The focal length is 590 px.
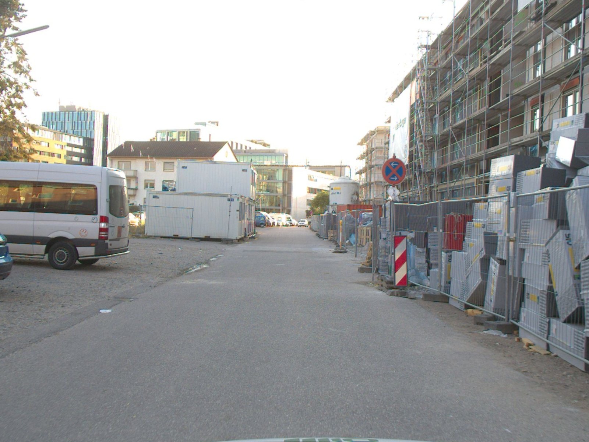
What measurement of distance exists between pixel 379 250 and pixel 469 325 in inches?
337

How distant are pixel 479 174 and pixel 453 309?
2248cm

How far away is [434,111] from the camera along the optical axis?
4019 centimetres

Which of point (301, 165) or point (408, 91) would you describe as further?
point (301, 165)

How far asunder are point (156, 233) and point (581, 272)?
34.3 meters

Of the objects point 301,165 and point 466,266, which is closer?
point 466,266

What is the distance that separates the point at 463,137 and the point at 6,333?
30.5 metres

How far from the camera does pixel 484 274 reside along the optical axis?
9905mm

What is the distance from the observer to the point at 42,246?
15.3 m

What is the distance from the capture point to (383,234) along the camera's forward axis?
1755cm

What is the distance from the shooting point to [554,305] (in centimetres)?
741

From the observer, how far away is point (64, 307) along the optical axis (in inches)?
392

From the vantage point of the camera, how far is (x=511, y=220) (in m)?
9.07

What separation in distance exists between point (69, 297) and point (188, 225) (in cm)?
2769

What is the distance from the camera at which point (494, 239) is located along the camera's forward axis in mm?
10012

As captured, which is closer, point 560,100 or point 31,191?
point 31,191

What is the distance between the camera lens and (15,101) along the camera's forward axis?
5136 cm

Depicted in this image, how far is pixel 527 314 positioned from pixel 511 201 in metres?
1.61

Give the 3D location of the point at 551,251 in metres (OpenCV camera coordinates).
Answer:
(3.36, 0.37, 7.75)

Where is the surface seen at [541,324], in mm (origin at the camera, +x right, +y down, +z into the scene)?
(3216, 1278, 7712)

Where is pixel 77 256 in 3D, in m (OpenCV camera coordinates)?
(-5.69, 0.90, 15.67)

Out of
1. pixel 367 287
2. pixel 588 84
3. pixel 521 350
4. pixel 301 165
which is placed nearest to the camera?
pixel 521 350

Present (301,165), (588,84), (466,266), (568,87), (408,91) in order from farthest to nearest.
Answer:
(301,165)
(408,91)
(568,87)
(588,84)
(466,266)
